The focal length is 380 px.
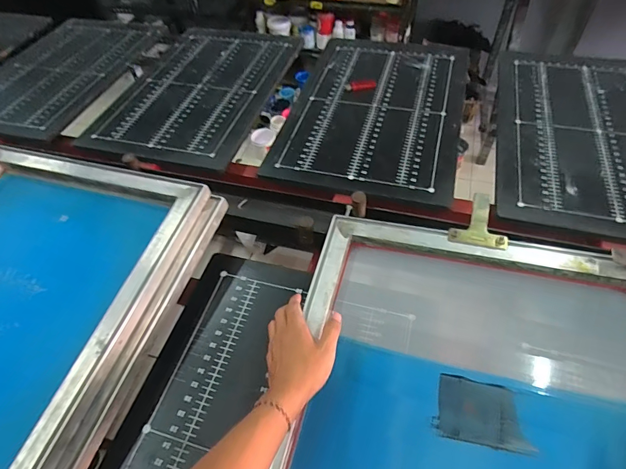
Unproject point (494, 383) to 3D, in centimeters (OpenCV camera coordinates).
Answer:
(22.9, 18.8, 47.8)

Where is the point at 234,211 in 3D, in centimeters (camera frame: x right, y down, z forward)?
(-14.9, -4.4, 72.4)

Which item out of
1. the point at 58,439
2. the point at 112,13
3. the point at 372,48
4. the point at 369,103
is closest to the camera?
the point at 58,439

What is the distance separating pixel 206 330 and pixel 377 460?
306 mm

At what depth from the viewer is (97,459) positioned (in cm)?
47.7

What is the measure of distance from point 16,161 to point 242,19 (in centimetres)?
161.5

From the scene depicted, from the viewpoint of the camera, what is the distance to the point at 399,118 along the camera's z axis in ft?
2.808

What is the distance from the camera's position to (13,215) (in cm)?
68.4

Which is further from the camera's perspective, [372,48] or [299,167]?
[372,48]

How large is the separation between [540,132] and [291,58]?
649 mm

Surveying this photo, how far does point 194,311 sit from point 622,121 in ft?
3.094

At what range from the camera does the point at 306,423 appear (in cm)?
48.1

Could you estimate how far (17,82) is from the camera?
3.273 ft

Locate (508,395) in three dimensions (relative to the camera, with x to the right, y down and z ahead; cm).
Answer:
(24.2, 19.9, 46.9)

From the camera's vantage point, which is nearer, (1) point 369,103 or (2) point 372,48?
(1) point 369,103

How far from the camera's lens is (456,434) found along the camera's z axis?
1.490 feet

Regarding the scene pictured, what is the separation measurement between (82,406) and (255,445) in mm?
252

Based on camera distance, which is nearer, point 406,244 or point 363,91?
point 406,244

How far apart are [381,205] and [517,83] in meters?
0.496

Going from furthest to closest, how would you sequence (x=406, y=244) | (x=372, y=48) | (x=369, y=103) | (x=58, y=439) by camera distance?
(x=372, y=48)
(x=369, y=103)
(x=406, y=244)
(x=58, y=439)

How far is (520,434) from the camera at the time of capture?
1.462 ft

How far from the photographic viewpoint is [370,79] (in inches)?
37.26

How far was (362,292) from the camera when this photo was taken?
0.585 m
